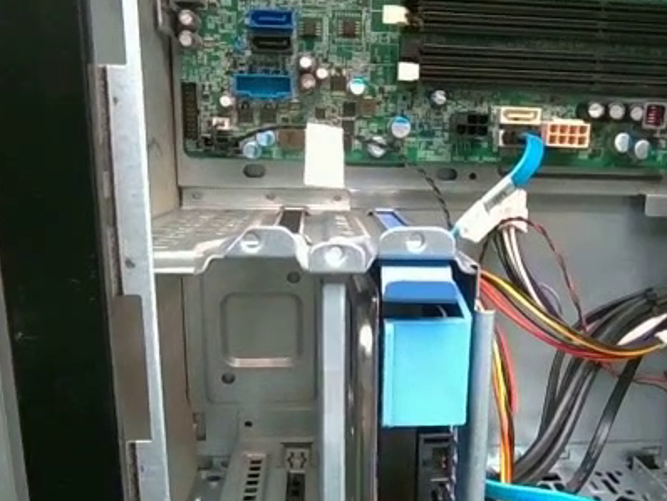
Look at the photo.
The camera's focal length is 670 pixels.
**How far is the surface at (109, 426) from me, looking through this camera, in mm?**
It's 136 mm away.

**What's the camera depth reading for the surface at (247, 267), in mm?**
Maybe 305 mm.

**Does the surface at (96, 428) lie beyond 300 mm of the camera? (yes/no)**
no

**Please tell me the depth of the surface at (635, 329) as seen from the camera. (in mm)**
257 mm from the camera.

